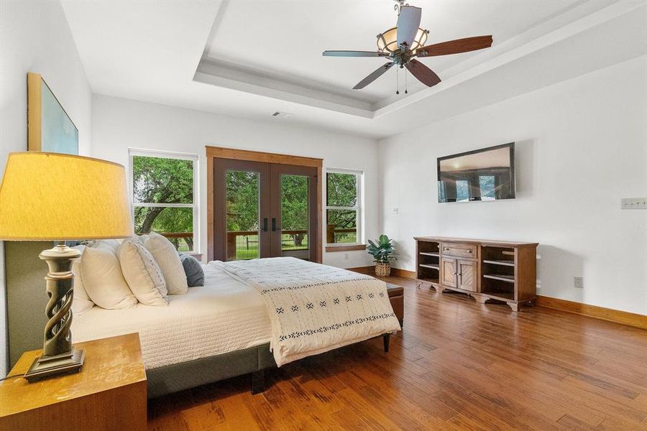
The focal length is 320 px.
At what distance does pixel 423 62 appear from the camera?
11.9 ft

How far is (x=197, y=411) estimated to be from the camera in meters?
1.78

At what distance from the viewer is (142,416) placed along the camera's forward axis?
105 centimetres

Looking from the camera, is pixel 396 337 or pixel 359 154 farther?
pixel 359 154

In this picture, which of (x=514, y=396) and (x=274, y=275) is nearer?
(x=514, y=396)

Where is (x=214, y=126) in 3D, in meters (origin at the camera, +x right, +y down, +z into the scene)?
(-1.64, -1.33, 4.74)

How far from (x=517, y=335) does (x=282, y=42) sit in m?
3.66

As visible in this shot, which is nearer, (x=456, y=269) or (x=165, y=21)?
(x=165, y=21)

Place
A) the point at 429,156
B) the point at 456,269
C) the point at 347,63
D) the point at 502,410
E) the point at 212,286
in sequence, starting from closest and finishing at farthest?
1. the point at 502,410
2. the point at 212,286
3. the point at 347,63
4. the point at 456,269
5. the point at 429,156

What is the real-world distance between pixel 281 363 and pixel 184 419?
581mm

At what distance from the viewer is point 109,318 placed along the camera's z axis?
163 centimetres

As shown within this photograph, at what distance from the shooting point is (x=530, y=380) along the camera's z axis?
2.10 meters

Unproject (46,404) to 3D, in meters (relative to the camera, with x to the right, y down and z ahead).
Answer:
(-0.80, 0.55, 0.91)

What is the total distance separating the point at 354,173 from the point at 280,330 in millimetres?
4667

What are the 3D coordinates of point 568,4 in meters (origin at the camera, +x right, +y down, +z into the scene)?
(2.06, -1.77, 2.65)

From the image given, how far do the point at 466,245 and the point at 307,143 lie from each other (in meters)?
3.08

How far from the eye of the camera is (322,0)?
8.52ft

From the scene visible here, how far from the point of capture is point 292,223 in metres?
5.47

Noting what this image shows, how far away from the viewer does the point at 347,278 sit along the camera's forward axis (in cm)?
252

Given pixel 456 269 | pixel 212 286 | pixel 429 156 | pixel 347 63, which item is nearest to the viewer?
pixel 212 286

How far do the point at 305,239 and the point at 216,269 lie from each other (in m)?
2.66

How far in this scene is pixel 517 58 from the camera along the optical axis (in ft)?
10.2

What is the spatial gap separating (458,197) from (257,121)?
11.0 feet
